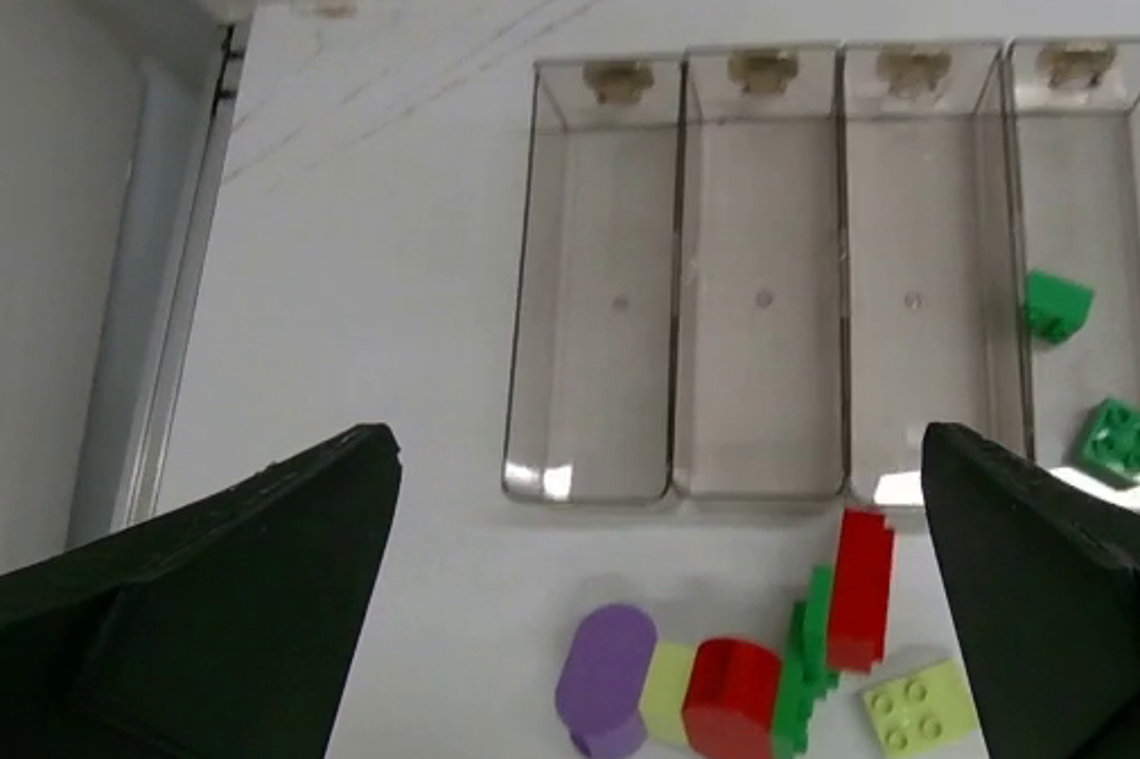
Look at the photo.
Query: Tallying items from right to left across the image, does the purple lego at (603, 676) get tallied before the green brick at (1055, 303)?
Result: no
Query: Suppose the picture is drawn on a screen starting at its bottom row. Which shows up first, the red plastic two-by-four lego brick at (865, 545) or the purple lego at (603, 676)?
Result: the purple lego
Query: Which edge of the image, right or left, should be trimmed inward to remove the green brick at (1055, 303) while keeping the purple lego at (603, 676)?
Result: right
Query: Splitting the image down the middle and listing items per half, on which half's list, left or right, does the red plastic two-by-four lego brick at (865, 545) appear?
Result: right
